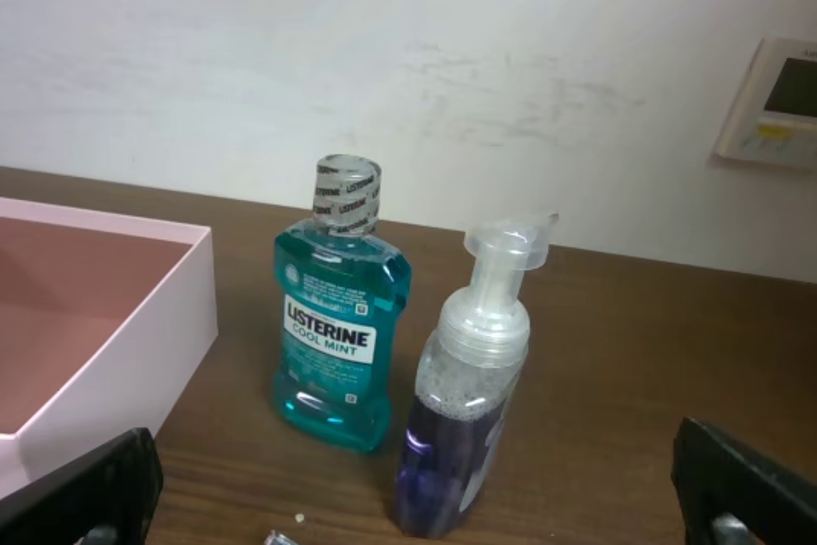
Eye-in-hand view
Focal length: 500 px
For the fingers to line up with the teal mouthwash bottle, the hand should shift 0.028 metres left.
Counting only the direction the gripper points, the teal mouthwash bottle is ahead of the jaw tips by 0.151 metres.
